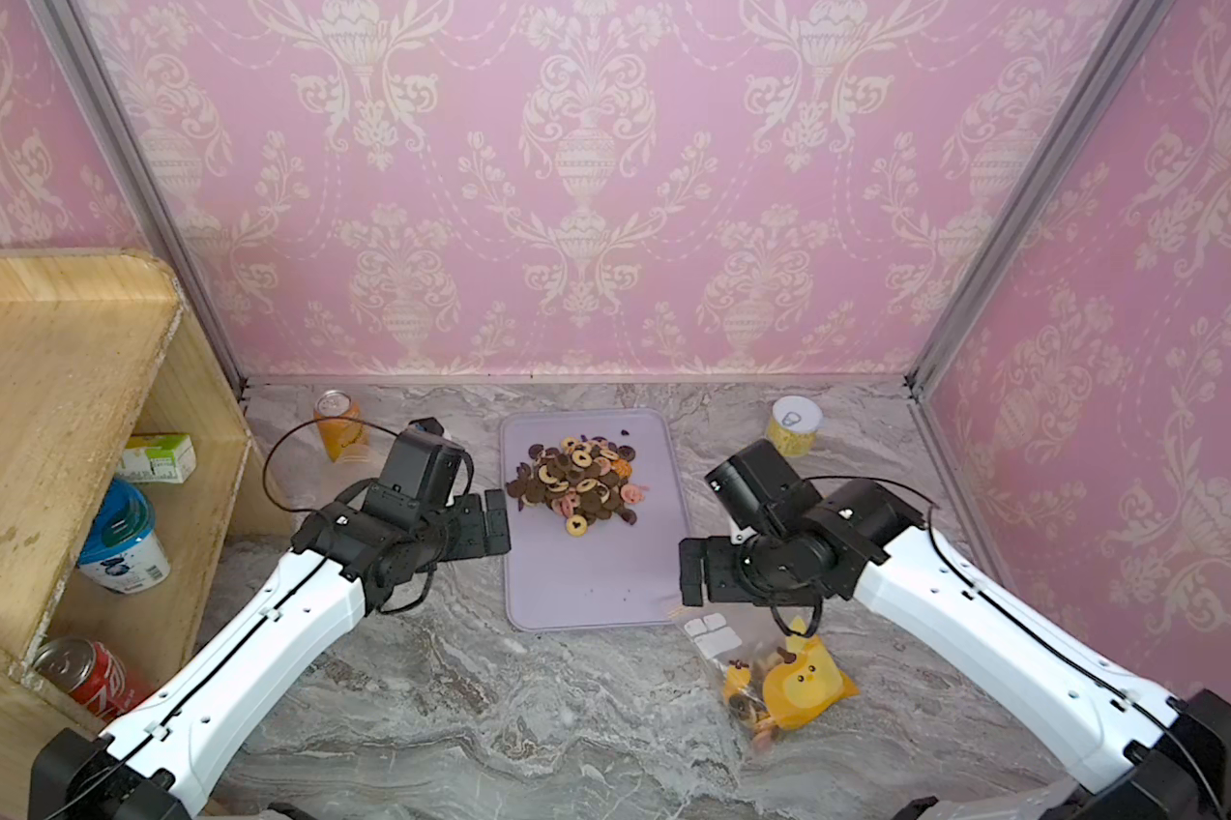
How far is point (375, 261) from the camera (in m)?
1.084
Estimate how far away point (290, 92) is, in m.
0.891
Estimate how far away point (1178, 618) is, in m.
0.777
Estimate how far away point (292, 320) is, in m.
1.178
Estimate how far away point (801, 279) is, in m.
1.105
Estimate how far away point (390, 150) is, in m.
0.949
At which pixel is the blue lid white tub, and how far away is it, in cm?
(121, 554), 68.4 cm
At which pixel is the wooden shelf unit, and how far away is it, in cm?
(70, 460), 58.3 cm
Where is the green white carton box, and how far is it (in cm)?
(164, 458), 79.4 cm
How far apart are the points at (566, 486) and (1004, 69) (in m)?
0.755
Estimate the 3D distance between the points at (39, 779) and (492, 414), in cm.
84.4
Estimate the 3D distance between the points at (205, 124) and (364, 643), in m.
0.699
